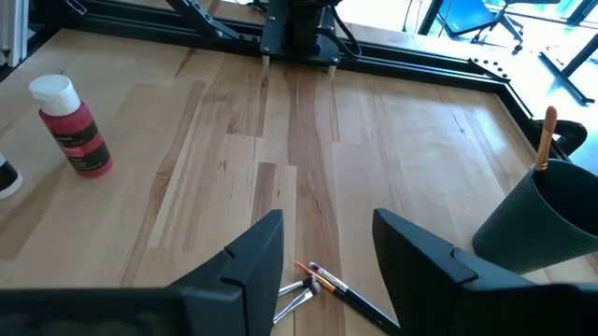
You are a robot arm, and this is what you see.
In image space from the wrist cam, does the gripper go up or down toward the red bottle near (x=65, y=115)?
Up
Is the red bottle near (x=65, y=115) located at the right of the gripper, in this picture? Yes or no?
No
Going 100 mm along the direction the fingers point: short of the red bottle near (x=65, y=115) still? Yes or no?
Yes
